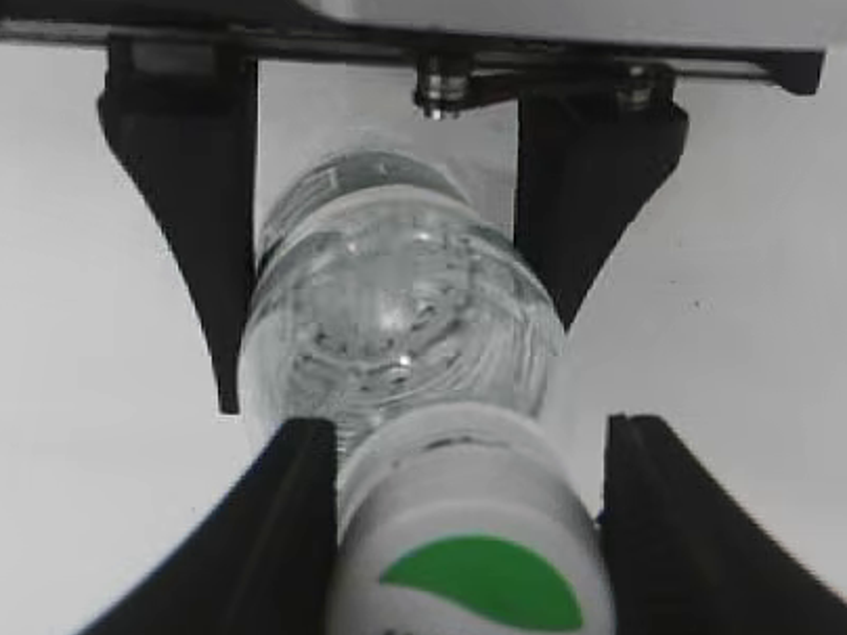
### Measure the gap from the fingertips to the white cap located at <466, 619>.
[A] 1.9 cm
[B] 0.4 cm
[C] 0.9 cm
[A]

